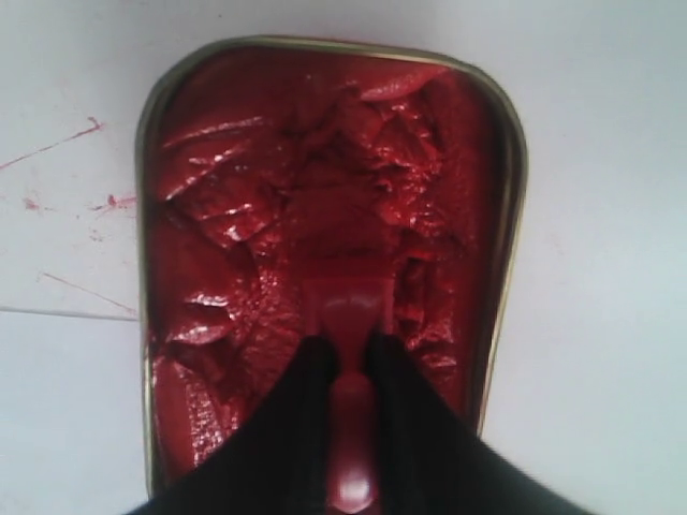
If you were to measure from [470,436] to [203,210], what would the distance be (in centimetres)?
8.0

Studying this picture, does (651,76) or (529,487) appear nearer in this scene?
(529,487)

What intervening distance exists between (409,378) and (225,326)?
0.055 metres

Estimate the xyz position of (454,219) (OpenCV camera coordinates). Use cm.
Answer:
(2.8, -0.4, 13.1)

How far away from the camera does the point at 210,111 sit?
0.408ft

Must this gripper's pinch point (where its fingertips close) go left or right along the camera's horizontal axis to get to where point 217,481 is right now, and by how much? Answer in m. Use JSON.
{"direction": "left", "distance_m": 0.017}

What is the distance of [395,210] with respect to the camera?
126 millimetres

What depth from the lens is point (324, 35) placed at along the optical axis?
5.93 inches

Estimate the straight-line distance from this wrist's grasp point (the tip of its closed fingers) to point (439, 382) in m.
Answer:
0.034

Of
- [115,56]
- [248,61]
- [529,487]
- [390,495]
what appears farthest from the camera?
[115,56]

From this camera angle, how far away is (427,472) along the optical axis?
68mm

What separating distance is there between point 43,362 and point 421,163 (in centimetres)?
14.1

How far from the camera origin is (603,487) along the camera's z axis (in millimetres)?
200

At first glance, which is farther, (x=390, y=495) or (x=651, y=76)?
(x=651, y=76)

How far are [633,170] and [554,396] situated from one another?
3.22 inches

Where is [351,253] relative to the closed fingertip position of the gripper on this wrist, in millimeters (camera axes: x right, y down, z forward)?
(1, -27, 5)

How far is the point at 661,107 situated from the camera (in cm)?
15.8

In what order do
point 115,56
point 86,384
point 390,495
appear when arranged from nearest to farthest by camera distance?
point 390,495 < point 115,56 < point 86,384

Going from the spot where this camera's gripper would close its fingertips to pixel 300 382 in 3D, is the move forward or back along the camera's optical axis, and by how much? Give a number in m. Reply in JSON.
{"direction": "back", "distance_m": 0.027}

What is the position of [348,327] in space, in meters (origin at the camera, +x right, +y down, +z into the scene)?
(0.001, 0.019, 0.105)

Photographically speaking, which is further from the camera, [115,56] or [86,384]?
[86,384]

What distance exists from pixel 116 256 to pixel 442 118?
0.359 feet

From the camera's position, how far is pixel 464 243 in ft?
0.438

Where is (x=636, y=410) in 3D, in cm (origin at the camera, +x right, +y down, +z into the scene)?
(10.5, 6.3, 19.0)

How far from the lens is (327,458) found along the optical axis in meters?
0.094

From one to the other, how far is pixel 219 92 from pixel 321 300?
5.6cm

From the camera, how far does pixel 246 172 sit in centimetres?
12.4
